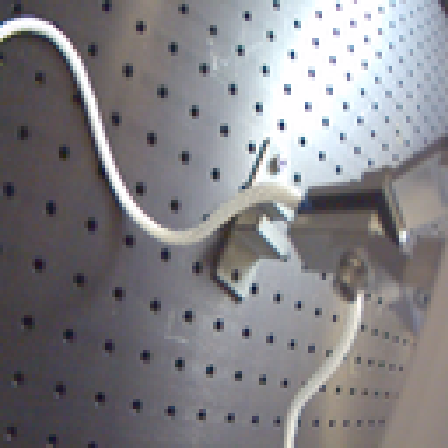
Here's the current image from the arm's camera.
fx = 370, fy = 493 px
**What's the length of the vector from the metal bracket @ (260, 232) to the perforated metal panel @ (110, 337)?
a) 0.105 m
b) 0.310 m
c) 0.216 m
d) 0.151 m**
a

